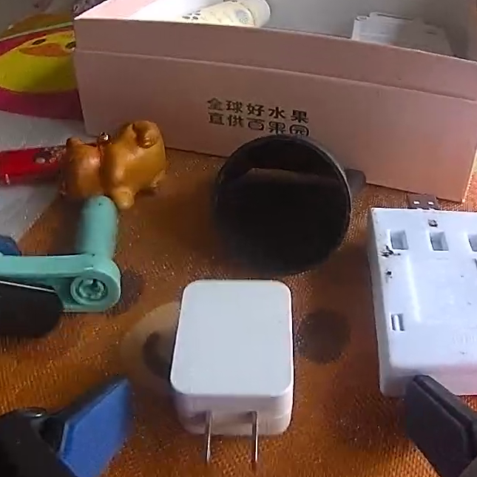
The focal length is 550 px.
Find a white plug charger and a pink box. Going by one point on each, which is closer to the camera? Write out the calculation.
White plug charger: at (234, 356), depth: about 15.1 cm
Pink box: at (280, 102), depth: about 23.7 cm
Comparison: 15.1 < 23.7
Closer to the camera: white plug charger
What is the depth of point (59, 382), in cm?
16.7
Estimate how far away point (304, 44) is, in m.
0.218
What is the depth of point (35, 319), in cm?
16.9
